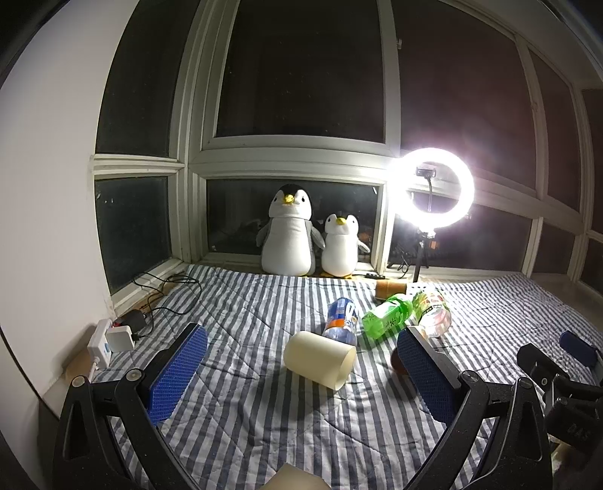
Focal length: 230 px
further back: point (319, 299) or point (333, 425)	Point (319, 299).
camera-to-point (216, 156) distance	724 mm.
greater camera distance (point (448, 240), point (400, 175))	Point (448, 240).
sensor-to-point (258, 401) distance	288 mm.
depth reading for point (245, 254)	900 mm.
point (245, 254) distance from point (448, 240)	832 mm.
